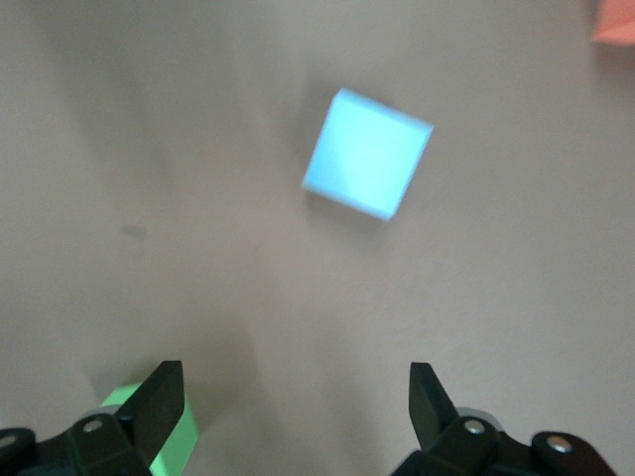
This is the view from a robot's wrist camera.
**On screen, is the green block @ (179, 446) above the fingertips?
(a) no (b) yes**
a

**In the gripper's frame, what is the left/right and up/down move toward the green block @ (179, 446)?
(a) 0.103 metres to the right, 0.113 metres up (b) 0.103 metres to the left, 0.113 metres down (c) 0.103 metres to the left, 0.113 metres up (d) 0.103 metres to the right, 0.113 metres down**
b

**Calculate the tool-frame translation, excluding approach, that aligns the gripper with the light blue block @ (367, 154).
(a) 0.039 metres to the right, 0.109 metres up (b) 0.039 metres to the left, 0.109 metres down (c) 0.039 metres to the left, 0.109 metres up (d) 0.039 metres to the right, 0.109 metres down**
a

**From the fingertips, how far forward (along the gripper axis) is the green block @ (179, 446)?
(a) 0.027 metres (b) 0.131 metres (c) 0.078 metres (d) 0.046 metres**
b

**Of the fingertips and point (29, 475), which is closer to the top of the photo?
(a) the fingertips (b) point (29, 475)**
a

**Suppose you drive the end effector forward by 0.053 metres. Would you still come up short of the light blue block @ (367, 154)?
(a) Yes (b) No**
a

